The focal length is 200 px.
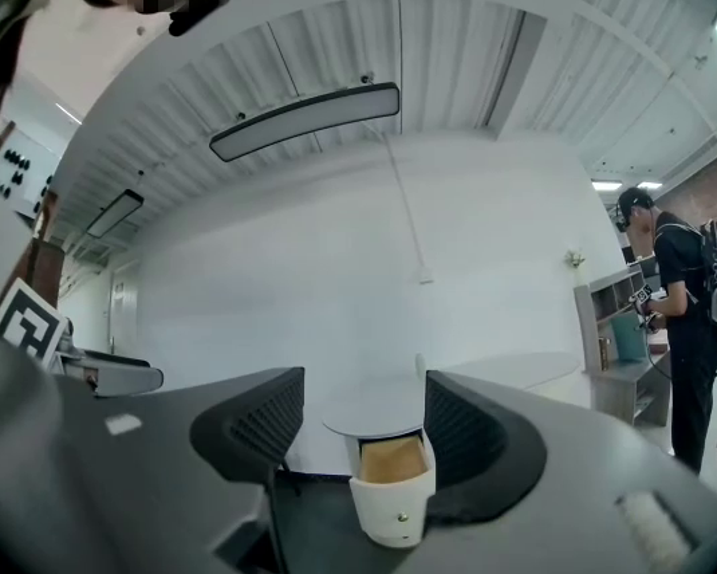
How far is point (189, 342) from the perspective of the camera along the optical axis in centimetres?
140.2

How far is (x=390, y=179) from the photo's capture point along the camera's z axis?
134.8 cm

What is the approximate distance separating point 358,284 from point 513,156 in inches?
65.63

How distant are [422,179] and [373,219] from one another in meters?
0.490

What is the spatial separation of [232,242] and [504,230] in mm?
2058

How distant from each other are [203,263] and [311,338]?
3.951 feet

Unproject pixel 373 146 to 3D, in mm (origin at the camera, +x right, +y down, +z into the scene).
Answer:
(119, -1138, 1422)

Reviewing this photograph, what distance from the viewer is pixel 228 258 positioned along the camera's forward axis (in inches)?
57.36

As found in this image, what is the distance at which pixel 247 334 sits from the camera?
132.3 cm

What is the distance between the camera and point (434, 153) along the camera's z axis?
4.360ft

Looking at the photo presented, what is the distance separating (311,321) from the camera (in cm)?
126.8

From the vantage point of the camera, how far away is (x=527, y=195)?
116.5 centimetres

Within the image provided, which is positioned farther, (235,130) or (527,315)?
(527,315)

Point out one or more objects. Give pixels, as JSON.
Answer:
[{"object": "drawer", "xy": [396, 479]}]

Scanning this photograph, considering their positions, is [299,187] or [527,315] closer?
[527,315]

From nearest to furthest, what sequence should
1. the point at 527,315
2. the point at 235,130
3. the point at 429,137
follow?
the point at 235,130, the point at 527,315, the point at 429,137

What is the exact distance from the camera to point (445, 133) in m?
1.346

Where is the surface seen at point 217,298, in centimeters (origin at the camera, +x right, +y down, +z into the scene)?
(-111.1, 10.3, 141.5)
